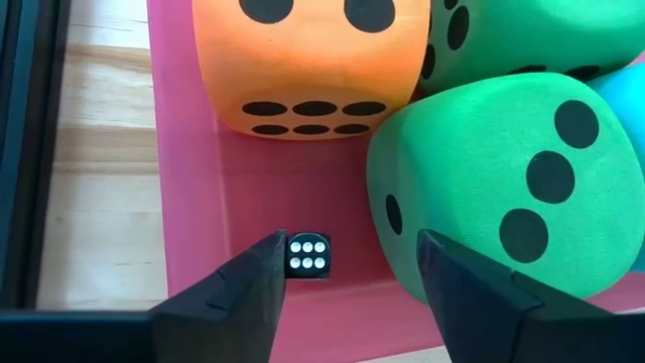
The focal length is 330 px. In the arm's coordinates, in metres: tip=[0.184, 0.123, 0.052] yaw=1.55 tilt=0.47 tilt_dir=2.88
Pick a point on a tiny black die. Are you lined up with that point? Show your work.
Tiny black die: at (302, 264)
Where the gripper would land: (329, 233)
Offset right in the picture ≈ -0.018 m
Offset up in the picture ≈ -0.006 m
Picture right, in the arm's axes = (cos(yaw), sin(yaw)) = (cos(1.55), sin(1.55)) = (0.021, 1.000)
Picture up, in the arm's axes = (-sin(yaw), cos(yaw)) = (-1.000, 0.021)
Move = offset right × picture right + offset up × picture up = -0.018 × (0.021, 1.000) + (-0.006) × (-1.000, 0.021) = (0.006, -0.018) m
Goal = tip + move = (0.184, 0.123) + (0.006, -0.018) = (0.190, 0.105) m
Distance to move = √(0.006² + (-0.018)²) = 0.019 m
Lined up (within 0.02 m)? 0.019 < 0.02, so yes
